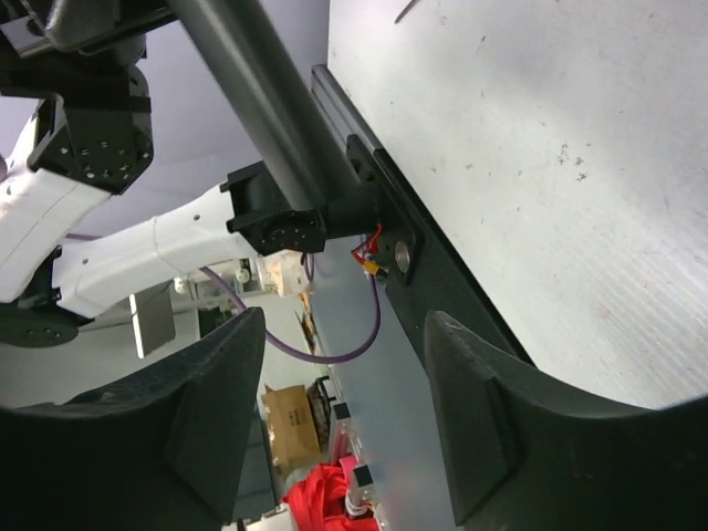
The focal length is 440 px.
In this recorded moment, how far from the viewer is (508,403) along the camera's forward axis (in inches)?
2.82

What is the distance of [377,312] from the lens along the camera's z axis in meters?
0.479

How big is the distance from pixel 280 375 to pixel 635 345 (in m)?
2.509

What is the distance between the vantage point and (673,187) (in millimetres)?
167

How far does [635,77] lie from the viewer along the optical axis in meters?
0.174

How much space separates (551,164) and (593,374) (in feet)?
0.363

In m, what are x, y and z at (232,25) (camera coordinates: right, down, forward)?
(-0.024, -0.049, 0.089)

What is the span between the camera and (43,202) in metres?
0.304

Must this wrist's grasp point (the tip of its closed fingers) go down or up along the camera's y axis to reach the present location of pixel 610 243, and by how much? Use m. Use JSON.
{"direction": "up", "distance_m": 0.028}

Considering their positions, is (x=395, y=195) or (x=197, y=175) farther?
(x=197, y=175)

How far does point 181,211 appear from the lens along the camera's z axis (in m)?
0.415

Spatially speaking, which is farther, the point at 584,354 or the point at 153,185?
the point at 153,185

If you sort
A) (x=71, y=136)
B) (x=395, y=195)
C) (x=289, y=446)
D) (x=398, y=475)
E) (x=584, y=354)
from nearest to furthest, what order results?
1. (x=584, y=354)
2. (x=71, y=136)
3. (x=395, y=195)
4. (x=398, y=475)
5. (x=289, y=446)

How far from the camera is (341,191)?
3.91 inches

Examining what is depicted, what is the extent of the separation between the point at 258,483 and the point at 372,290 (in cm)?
193.0

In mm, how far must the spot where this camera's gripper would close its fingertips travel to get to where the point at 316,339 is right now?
874

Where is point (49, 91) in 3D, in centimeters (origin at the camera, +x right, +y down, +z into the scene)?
(-17.0, -9.7, 24.3)

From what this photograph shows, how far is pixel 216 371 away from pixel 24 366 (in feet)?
11.437

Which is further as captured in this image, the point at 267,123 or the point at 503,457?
the point at 267,123

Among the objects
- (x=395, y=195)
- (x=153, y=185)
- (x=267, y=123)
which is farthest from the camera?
(x=153, y=185)

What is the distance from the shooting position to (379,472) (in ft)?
2.167

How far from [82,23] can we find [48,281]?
1.175 feet

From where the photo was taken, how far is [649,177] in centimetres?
17.6

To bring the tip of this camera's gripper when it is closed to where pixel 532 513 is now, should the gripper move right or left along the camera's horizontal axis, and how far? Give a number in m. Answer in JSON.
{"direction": "right", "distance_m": 0.031}

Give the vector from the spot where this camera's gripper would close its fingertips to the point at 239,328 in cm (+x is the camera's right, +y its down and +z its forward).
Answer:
(-2.8, -0.1, -3.0)

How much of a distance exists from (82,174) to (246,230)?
0.461 feet

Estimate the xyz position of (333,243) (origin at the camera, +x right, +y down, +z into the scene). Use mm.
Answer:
(-30, -33, 717)
